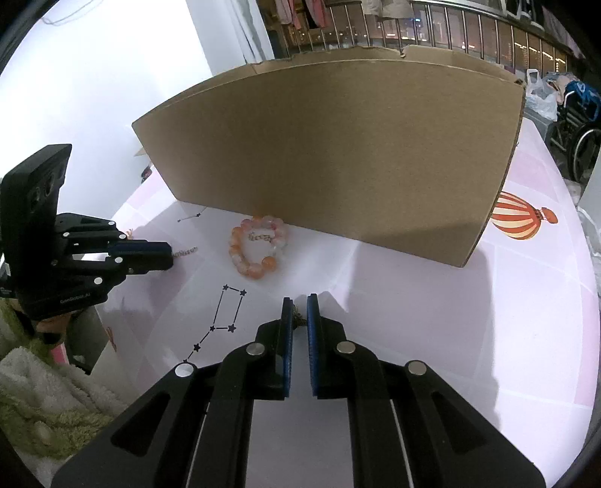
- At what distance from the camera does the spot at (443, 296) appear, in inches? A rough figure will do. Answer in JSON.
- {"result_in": 5}
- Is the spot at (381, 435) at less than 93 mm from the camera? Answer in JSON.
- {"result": true}
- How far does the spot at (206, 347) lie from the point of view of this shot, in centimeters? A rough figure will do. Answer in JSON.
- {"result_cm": 13}
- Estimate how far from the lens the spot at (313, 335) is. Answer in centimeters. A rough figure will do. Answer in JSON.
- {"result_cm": 9}
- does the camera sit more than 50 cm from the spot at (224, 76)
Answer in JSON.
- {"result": false}
